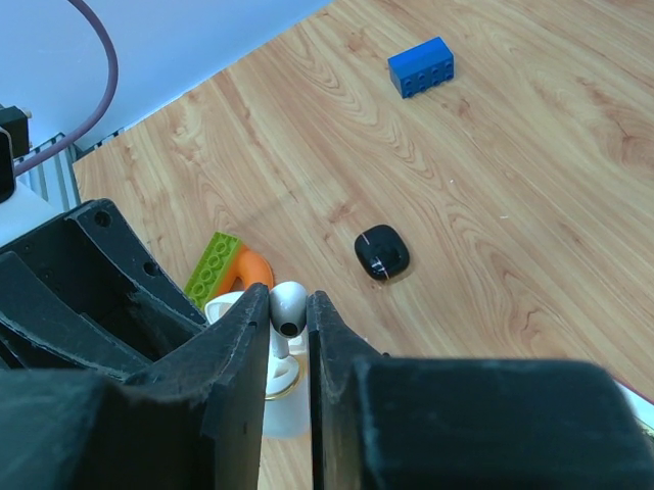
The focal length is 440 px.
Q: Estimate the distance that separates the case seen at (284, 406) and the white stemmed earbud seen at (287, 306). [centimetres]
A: approx. 4.3 cm
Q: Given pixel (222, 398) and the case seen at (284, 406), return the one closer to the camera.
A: pixel (222, 398)
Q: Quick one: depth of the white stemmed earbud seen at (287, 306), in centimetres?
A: approx. 14.0 cm
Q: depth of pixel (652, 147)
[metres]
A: approx. 0.418 m
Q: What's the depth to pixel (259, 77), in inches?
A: approx. 23.8 in
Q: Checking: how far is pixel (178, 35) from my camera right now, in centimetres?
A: approx. 63.2 cm
